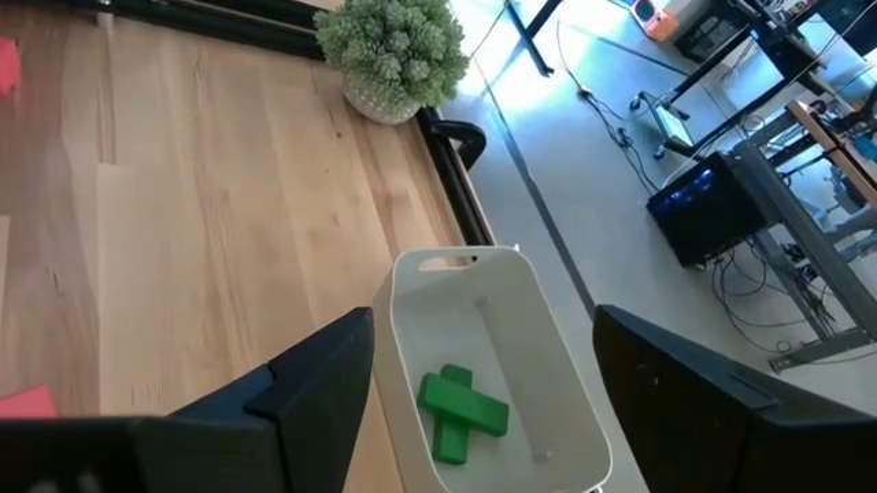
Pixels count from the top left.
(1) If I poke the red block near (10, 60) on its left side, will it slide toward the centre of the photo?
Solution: Yes.
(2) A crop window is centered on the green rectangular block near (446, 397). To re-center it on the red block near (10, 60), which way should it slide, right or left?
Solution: Left.
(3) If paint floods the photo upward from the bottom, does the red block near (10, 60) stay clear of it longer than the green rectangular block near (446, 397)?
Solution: Yes.
